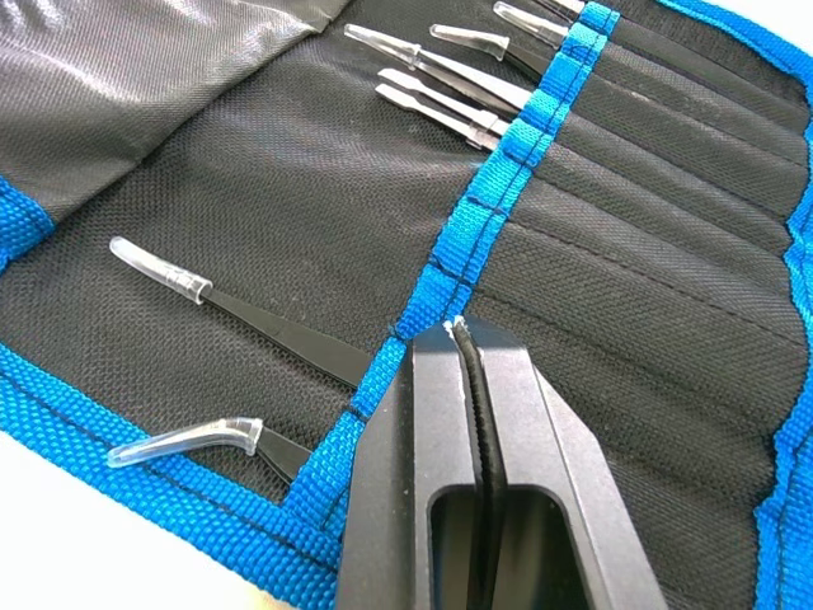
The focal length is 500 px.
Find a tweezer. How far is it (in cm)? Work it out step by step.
Position in the image: (346, 362)
Edges: (113, 238), (364, 373)
Apparent size = √((364 − 113)² + (373 − 238)²) = 285 px
Actual size ≈ 6.5 cm
Depth = focal length × actual size / apparent size = 500 × 6.5 / 285 = 11.4 cm
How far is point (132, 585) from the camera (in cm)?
8.4
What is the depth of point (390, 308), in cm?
11.7
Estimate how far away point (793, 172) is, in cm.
16.7
